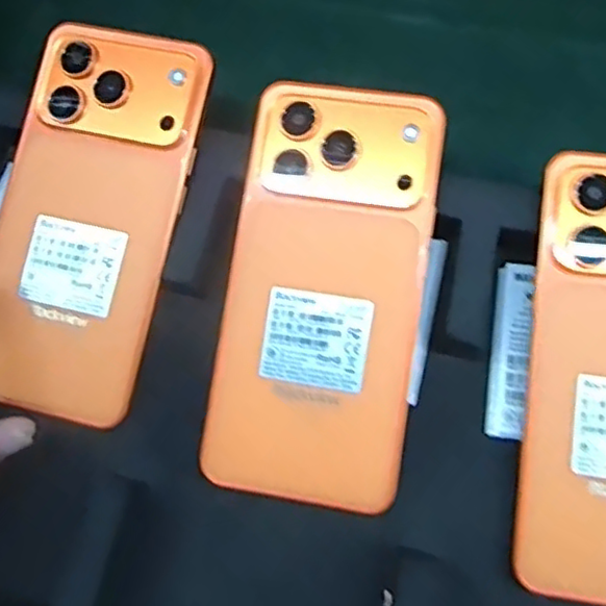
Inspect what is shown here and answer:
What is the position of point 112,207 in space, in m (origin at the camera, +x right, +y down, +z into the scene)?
(-0.079, -0.040, 0.283)

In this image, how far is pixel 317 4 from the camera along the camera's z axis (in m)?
0.329

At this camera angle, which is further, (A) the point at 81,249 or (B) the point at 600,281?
(A) the point at 81,249

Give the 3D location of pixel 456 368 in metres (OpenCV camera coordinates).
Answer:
(0.063, 0.026, 0.278)

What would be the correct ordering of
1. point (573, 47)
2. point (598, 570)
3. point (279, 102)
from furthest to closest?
point (573, 47) > point (279, 102) > point (598, 570)

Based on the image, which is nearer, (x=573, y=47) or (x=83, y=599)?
(x=83, y=599)

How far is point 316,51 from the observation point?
33.1 cm

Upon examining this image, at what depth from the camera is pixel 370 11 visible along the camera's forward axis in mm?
332

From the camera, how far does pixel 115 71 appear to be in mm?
283

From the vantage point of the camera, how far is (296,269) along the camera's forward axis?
26.7 centimetres

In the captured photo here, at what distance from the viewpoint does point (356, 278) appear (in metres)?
0.264

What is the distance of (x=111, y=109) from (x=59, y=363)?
4.23 inches

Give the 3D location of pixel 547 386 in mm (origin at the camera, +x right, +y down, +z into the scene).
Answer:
(91, 31, 250)

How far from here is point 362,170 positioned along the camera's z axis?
0.264 metres

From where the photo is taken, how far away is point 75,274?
0.931 ft

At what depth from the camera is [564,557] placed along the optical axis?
0.246m

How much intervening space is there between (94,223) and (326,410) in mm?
124

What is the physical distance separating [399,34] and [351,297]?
154 millimetres

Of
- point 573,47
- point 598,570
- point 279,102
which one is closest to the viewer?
point 598,570

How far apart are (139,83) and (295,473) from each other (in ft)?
0.564

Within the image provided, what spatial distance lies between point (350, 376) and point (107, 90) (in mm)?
158

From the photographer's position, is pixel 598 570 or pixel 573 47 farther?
pixel 573 47

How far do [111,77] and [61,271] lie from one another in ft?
0.278
